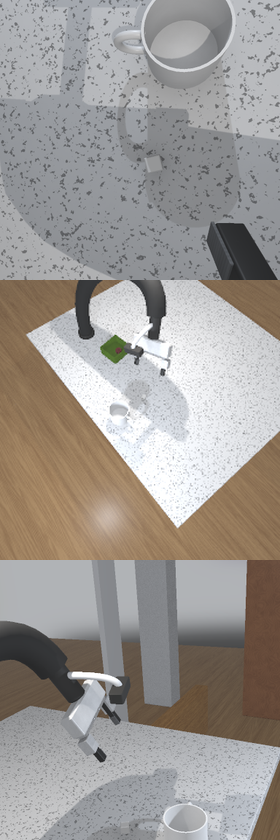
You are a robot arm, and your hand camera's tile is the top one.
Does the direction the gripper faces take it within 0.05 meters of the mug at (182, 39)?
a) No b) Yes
a
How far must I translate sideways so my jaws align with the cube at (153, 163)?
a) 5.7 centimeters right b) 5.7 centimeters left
a
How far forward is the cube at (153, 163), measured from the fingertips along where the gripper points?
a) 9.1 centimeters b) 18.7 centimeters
b
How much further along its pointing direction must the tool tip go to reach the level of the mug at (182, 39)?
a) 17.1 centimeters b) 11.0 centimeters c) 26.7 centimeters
c
